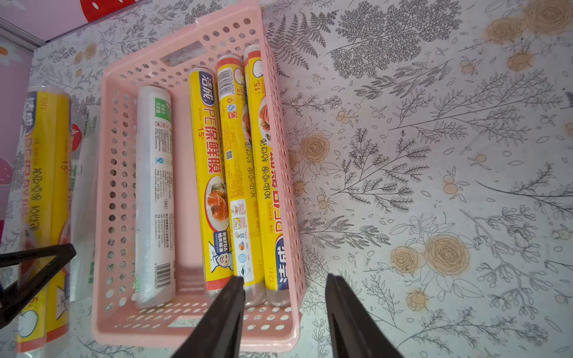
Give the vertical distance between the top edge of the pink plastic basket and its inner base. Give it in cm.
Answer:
8.4 centimetres
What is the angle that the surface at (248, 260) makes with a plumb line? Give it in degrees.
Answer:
66 degrees
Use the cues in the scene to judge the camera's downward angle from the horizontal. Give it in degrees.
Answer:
72 degrees
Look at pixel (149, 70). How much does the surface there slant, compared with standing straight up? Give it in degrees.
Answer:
12 degrees
